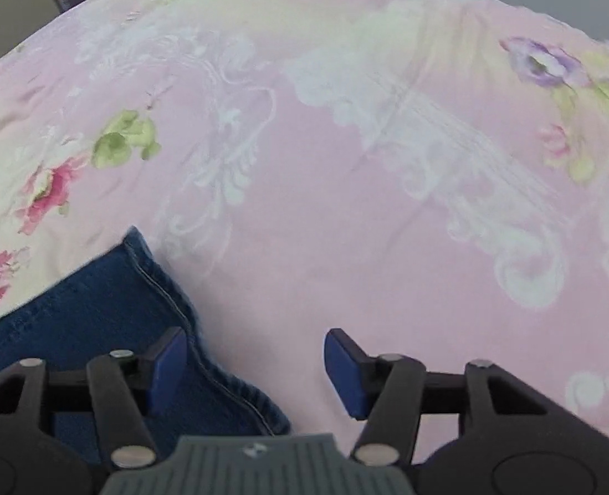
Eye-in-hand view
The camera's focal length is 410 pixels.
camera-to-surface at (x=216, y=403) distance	17 cm
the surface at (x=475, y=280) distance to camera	21 cm
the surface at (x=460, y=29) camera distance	33 cm
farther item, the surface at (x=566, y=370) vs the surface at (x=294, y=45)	The surface at (x=294, y=45)
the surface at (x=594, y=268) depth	19 cm
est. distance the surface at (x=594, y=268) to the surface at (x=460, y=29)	26 cm
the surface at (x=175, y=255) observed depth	26 cm
